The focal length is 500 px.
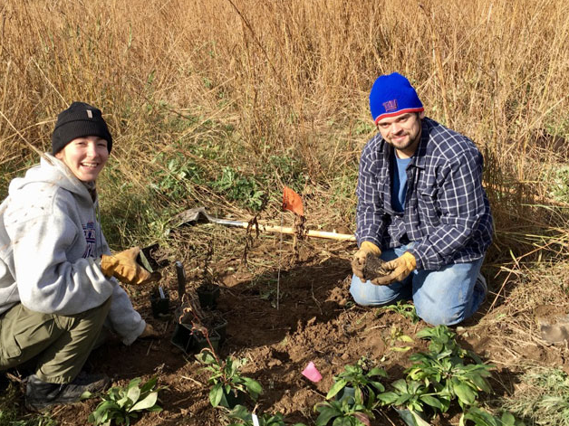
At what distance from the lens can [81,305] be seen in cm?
185

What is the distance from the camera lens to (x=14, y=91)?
3.34 metres

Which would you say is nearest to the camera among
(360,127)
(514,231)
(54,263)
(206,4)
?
(54,263)

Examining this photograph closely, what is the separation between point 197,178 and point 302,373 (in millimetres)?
1932

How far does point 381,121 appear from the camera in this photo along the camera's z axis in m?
2.23

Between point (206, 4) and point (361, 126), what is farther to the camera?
point (206, 4)

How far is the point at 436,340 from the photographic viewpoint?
6.92ft

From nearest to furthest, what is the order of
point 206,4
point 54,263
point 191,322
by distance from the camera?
point 54,263
point 191,322
point 206,4

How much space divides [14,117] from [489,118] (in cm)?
295

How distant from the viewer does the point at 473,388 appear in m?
1.93

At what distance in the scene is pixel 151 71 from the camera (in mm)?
4489

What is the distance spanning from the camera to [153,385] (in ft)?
6.61

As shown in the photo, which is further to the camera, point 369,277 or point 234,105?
point 234,105

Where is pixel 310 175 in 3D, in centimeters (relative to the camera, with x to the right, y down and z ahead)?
(19, -28, 381)

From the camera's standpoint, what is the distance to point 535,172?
3.05 metres

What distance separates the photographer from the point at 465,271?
245cm

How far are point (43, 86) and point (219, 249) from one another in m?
1.81

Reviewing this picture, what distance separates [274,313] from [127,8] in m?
3.74

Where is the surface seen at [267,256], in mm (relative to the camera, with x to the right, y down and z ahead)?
(-108, 274, 3166)

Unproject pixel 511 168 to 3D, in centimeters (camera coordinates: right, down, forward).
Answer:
(129, -25, 293)

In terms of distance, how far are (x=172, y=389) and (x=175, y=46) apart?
3706mm

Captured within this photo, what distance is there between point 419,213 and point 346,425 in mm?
1150
